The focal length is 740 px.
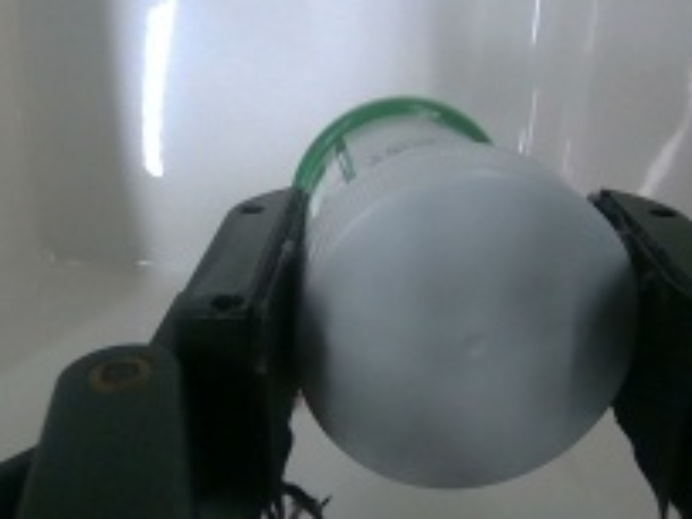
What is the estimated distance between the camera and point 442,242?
0.264ft

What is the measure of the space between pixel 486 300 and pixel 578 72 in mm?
156

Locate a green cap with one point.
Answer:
[405, 110]

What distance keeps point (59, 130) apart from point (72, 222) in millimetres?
29

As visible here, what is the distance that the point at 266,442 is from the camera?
7.8cm

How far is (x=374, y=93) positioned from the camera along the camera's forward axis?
0.718 feet

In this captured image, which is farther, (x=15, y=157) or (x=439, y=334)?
(x=15, y=157)

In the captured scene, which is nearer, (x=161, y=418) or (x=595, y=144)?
(x=161, y=418)

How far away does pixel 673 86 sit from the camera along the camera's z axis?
0.709 ft

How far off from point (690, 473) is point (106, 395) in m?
0.060

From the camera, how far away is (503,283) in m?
0.082

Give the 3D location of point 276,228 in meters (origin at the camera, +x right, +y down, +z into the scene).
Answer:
(-0.009, -0.004, 0.094)

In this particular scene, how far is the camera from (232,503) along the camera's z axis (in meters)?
0.081

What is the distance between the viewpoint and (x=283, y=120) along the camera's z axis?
222 millimetres

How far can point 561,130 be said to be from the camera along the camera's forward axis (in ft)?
0.728

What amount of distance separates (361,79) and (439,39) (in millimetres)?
26

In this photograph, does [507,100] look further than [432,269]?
Yes

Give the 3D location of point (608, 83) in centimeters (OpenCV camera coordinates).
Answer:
(7.9, -5.3, 21.6)
